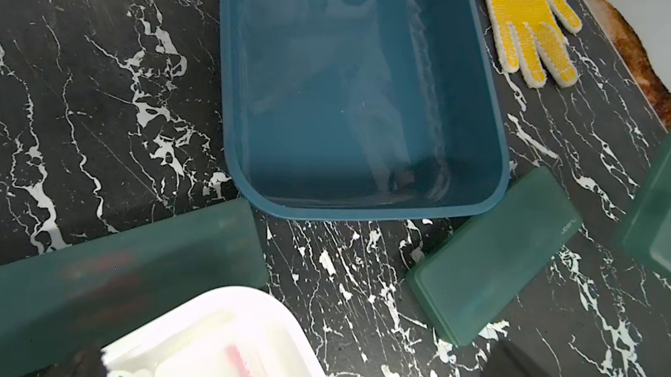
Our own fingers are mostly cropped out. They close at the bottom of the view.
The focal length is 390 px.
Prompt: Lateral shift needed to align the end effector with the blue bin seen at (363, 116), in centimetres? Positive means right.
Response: 6.6

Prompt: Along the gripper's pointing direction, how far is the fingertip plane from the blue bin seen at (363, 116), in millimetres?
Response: 302

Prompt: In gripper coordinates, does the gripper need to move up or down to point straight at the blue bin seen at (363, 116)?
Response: down

